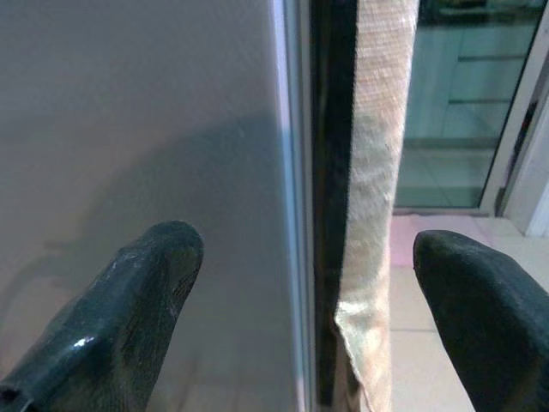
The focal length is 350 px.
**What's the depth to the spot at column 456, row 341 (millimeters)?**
78 mm

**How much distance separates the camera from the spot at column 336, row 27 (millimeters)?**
96 mm

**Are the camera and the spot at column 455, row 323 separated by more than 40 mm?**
Yes

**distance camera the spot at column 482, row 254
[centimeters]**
7.6 cm

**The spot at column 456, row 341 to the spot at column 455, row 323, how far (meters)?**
0.004 m

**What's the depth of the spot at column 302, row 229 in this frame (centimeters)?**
13.9 cm

